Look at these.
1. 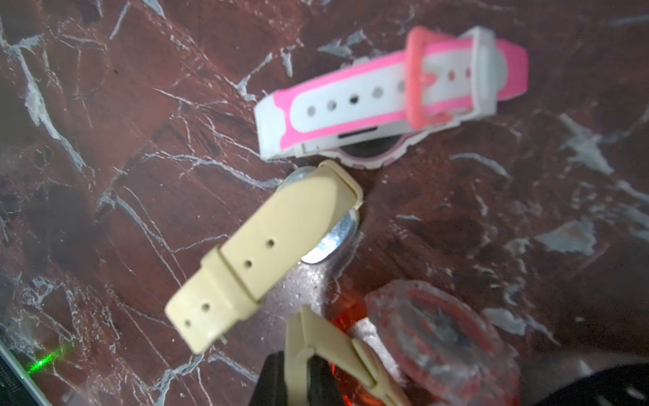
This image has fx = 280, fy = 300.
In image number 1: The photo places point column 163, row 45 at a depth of 4.9 inches.
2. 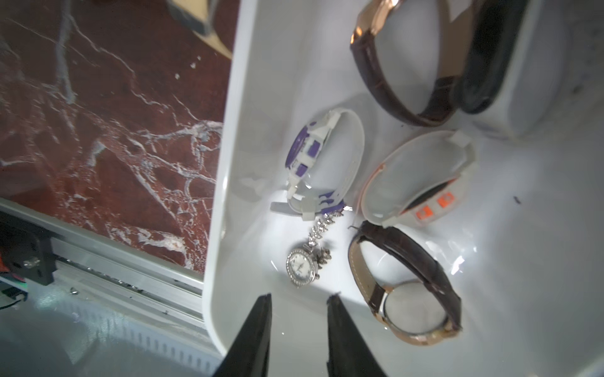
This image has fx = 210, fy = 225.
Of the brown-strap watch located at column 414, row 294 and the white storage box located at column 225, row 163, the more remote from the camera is the brown-strap watch.
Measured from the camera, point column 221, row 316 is 5.0 inches away.
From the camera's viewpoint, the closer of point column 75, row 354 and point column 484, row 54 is point column 484, row 54.
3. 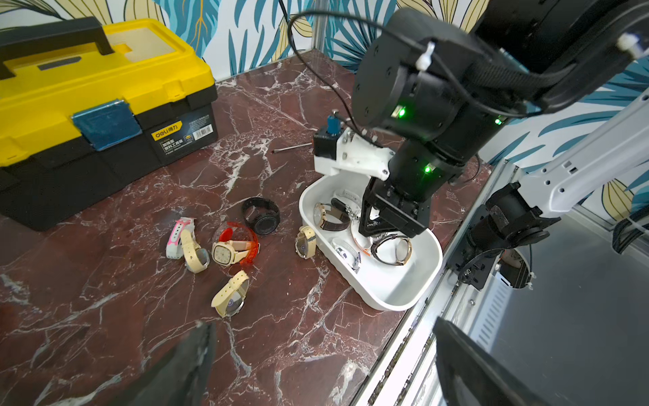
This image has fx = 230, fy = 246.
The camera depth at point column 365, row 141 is 9.9 inches.
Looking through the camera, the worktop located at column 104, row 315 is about 12.6 inches away.
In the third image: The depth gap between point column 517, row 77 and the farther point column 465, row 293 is 11.0 inches.
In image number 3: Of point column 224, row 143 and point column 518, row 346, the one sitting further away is point column 224, row 143.
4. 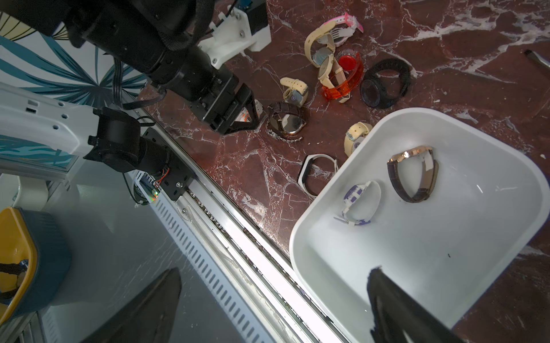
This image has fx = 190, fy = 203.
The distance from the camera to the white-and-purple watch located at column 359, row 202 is 11.1 inches.
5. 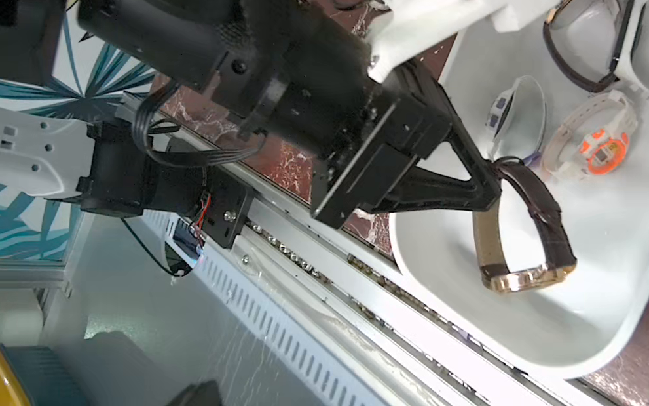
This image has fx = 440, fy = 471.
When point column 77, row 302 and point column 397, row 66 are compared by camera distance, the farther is point column 77, row 302.
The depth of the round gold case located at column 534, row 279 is 8.5 inches.
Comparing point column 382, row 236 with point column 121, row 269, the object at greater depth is point column 121, row 269.
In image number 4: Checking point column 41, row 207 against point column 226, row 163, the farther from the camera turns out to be point column 41, row 207.
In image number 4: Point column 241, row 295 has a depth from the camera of 12.4 inches.
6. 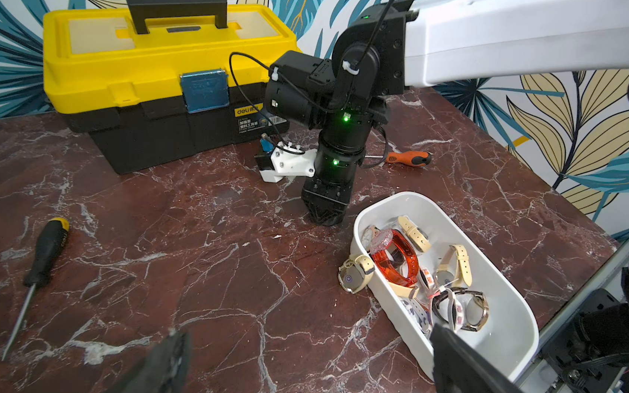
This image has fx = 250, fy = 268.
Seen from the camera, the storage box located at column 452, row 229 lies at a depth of 15.6 inches.
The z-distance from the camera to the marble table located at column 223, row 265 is 14.2 inches.
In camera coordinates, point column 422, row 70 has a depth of 8.4 inches.
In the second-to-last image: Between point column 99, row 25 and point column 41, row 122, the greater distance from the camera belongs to point column 41, row 122.
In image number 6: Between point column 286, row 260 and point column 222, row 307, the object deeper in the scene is point column 286, row 260.
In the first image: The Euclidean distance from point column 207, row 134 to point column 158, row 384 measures 6.3 inches.
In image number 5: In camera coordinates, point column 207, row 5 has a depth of 5.4 inches.
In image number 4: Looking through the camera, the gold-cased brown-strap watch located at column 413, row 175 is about 10.5 inches away.
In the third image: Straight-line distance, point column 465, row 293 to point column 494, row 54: 15.4 inches.
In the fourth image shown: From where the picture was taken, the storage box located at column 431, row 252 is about 9.5 inches away.
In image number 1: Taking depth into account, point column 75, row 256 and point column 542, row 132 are 10.3 inches apart.
